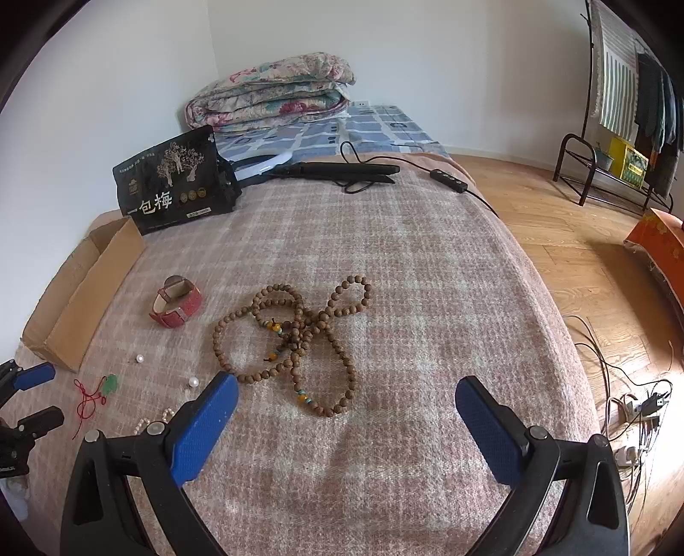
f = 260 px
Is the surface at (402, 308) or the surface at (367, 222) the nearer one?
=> the surface at (402, 308)
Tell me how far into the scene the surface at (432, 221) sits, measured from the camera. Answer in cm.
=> approx. 30.4 cm
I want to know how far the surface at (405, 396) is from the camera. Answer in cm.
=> approx. 17.1 cm
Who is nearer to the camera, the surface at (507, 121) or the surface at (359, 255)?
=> the surface at (359, 255)
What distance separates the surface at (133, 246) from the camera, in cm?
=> approx. 31.4 cm
